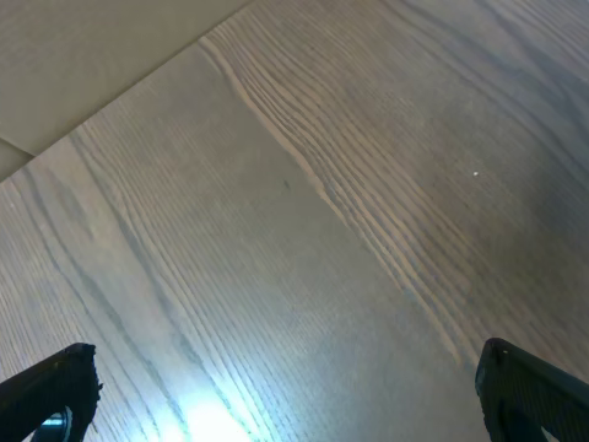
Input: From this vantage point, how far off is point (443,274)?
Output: 37.3 cm
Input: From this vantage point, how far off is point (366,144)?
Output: 41.8 cm
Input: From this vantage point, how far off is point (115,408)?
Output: 37.2 cm
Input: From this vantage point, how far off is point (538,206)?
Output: 38.0 cm
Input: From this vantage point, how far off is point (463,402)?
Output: 34.3 cm
